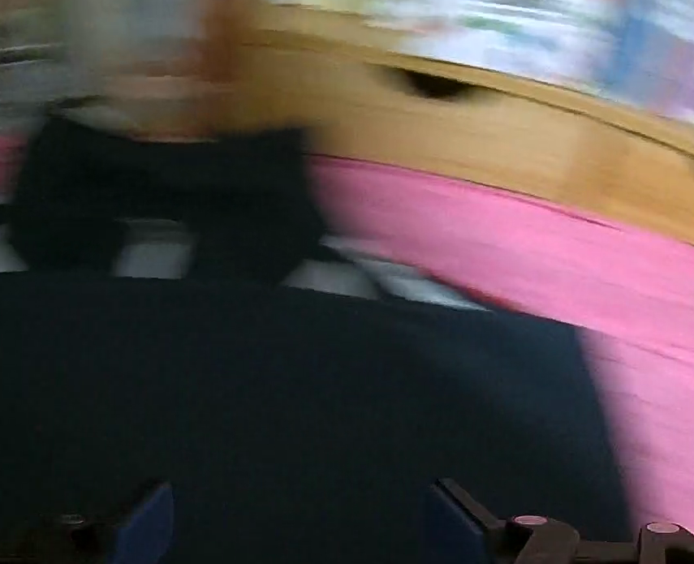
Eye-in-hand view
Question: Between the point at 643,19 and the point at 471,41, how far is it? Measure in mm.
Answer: 125 millimetres

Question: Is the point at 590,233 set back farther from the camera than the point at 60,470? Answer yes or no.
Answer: Yes

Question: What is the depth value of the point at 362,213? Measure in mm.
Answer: 325 millimetres

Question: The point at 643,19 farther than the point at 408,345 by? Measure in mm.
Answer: 109 millimetres

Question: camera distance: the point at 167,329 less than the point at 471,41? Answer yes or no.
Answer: Yes

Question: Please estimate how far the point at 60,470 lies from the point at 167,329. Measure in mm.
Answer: 63 millimetres

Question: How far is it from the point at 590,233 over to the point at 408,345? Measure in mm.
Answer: 196 millimetres

